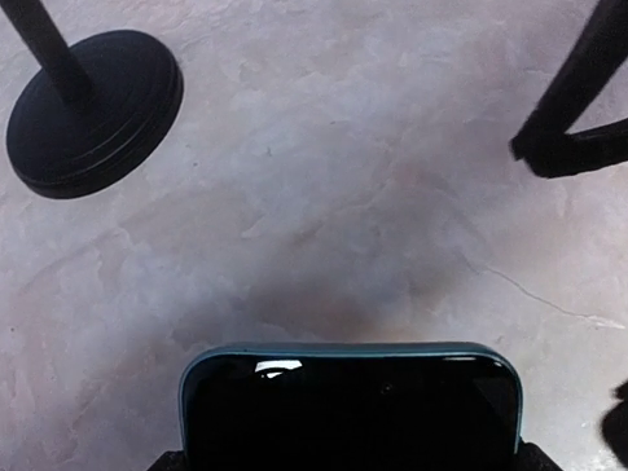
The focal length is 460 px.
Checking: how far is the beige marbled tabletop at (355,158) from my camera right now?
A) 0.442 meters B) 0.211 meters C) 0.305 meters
B
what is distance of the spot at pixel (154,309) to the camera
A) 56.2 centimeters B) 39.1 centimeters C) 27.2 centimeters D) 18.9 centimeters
D
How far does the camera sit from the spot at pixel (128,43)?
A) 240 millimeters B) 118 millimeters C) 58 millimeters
A
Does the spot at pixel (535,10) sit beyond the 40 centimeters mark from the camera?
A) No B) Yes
A
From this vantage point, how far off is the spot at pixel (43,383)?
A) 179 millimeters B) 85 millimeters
A
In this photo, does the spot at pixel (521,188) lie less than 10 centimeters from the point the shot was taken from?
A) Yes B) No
B
